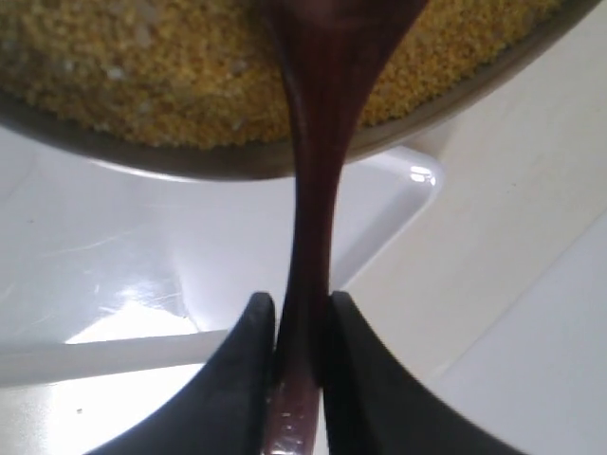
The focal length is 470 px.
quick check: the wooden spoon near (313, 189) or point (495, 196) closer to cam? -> the wooden spoon near (313, 189)
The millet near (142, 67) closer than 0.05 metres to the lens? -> Nope.
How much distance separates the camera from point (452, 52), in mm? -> It's roughly 112 millimetres from the lens.
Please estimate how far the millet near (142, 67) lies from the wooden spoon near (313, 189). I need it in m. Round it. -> approx 0.04 metres
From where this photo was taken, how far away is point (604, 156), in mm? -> Looks like 360 millimetres.
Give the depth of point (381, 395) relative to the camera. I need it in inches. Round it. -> 3 inches from the camera.
